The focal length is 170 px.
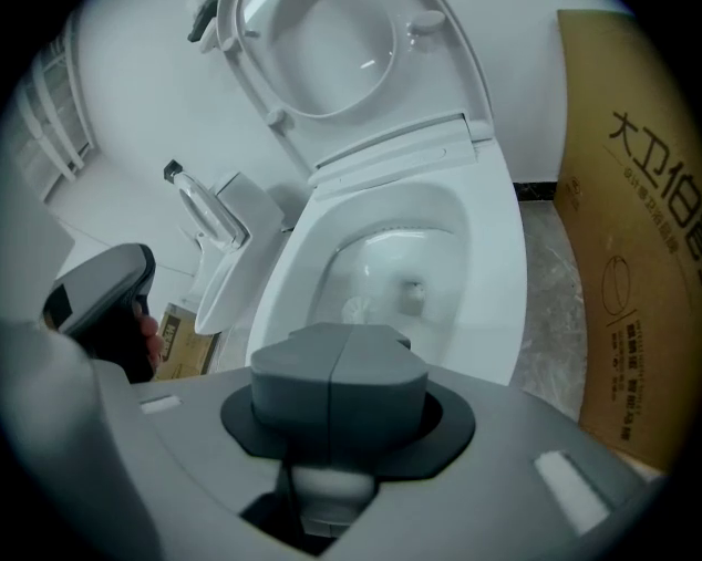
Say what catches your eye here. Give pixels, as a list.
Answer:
- handle (103, 288)

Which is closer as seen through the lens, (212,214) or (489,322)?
(489,322)

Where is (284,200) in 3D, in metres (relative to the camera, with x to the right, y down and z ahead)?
(-0.410, -0.486, 0.921)

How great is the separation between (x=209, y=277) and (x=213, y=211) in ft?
3.085

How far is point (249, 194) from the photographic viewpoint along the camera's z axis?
620 millimetres

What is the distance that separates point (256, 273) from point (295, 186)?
0.504 meters

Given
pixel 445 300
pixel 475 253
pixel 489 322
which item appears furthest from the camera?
pixel 445 300

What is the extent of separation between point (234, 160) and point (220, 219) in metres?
0.448

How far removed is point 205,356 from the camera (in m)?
1.188

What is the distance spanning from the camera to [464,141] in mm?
162

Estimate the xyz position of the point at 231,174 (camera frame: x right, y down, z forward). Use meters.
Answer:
(-0.522, -0.462, 0.562)

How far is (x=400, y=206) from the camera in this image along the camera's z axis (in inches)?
10.65

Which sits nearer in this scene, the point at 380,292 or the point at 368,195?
the point at 368,195

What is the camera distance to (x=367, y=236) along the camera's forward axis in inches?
14.32

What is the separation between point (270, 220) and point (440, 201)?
735mm

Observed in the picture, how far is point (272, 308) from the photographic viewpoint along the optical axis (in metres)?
0.254

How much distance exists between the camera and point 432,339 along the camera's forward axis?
0.321 metres

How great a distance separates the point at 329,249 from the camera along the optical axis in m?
0.337
